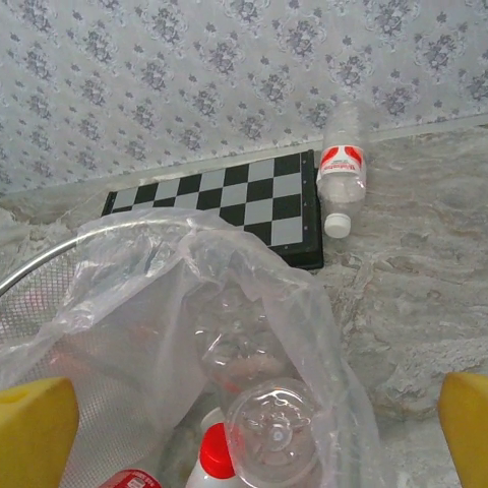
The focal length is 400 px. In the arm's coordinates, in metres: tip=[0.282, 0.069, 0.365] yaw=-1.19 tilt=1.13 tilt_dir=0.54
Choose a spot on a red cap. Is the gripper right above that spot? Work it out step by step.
Red cap: at (216, 462)
Going straight down, the gripper lands at: (317, 448)
Offset right in the picture: about -0.086 m
Offset up in the picture: about 0.016 m (measured parallel to the ground, though from here the point appears below the landing spot)
Picture right, in the arm's axes = (cos(yaw), sin(yaw)) = (cos(-1.19), sin(-1.19)) = (0.372, -0.928)
Picture up, in the arm's axes = (-sin(yaw), cos(yaw)) = (0.928, 0.372)
Move = offset right * picture right + offset up * picture up = -0.086 * (0.372, -0.928) + 0.016 * (0.928, 0.372) = (-0.017, 0.086) m
Goal = tip + move = (0.282, 0.069) + (-0.017, 0.086) = (0.265, 0.155) m
Distance to move = sqrt((-0.017)^2 + 0.086^2) = 0.088 m
Lined up (within 0.02 m)? 0.088 >= 0.02, so no
